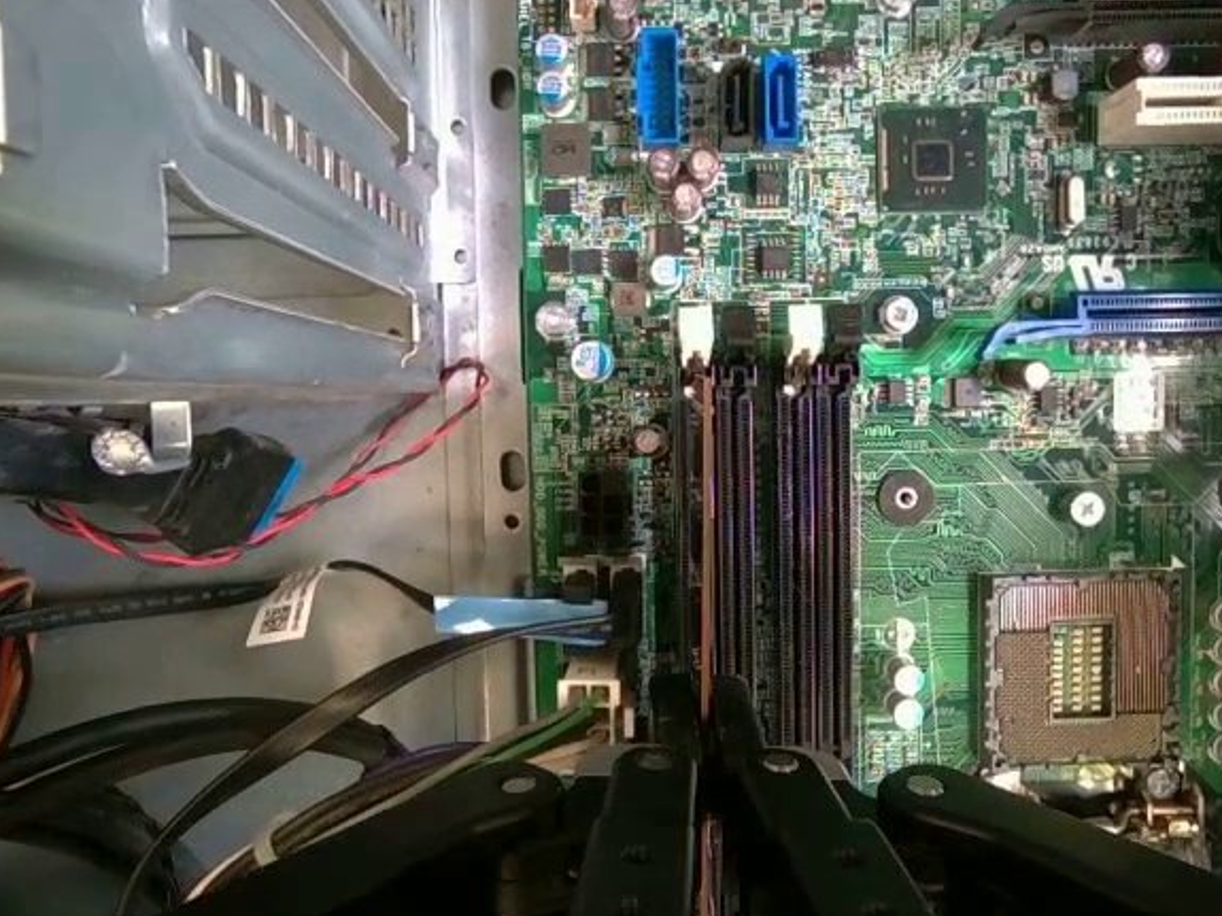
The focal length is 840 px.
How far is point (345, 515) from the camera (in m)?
0.19
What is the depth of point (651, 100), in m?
0.17
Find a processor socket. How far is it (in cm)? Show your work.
Position in the image: (1072, 659)
Opposite edges: (985, 669), (1174, 669)
Size in the image = 1174 - 985 = 189 px
Actual size ≈ 4.1 cm
Distance = focal length * actual size / size in the image = 840 * 4.1 / 189 = 18.2 cm
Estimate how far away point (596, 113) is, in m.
0.17
